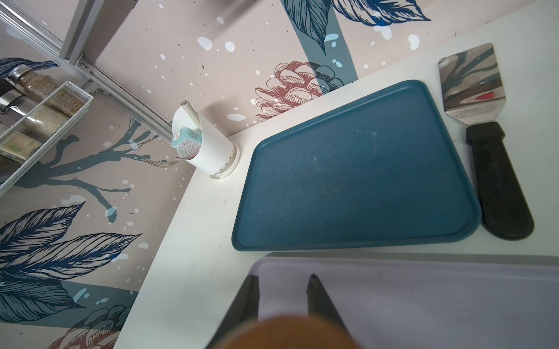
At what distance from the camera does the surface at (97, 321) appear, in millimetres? 505 millimetres
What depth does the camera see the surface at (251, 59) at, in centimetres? 48.1 centimetres
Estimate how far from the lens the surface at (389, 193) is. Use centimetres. 27.6 centimetres
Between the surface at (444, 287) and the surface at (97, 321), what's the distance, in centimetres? 75.2 centimetres
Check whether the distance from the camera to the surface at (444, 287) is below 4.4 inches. no
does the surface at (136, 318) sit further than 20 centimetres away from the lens yes
